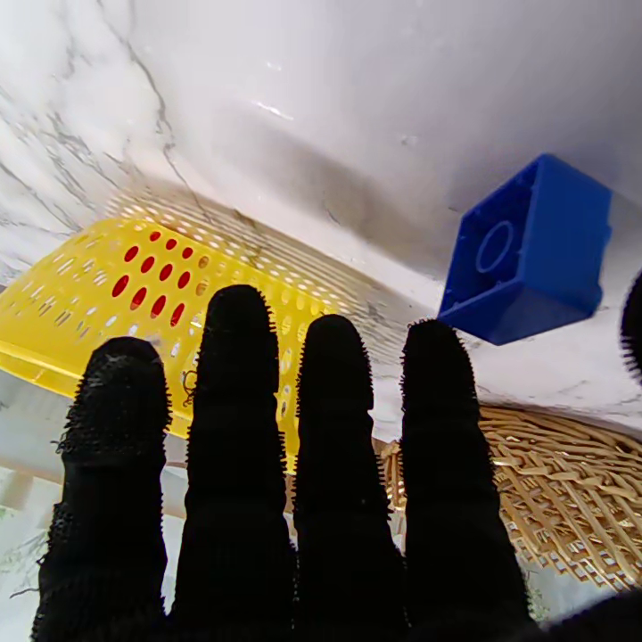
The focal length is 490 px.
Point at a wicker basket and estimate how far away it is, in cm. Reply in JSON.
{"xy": [587, 484], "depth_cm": 23.2}
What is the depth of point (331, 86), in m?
0.11
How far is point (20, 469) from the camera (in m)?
0.57
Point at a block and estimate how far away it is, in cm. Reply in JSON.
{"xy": [523, 279], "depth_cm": 9.6}
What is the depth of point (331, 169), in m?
0.13
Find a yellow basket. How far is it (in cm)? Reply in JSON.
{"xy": [131, 277], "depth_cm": 16.6}
